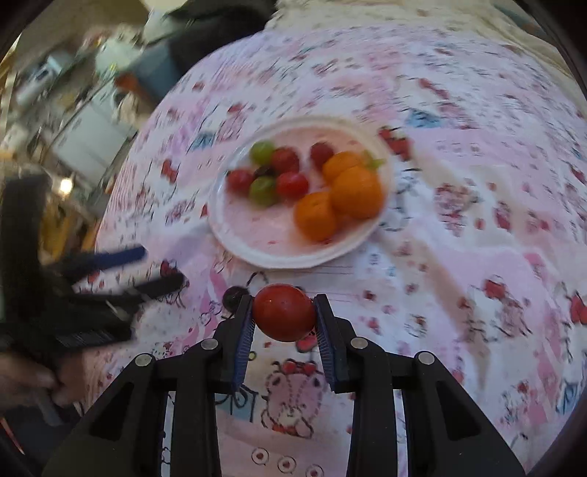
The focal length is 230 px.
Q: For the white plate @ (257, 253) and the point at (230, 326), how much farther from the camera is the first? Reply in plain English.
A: Approximately 11.5 cm.
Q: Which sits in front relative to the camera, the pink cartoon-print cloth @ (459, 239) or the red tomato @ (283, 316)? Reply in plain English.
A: Pretty sure it's the red tomato.
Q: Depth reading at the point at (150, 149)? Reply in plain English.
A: Around 33.9 cm.
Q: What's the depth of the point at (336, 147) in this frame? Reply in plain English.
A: Roughly 24.4 cm from the viewpoint.
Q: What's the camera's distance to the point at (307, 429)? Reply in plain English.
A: Close to 12.1 cm.
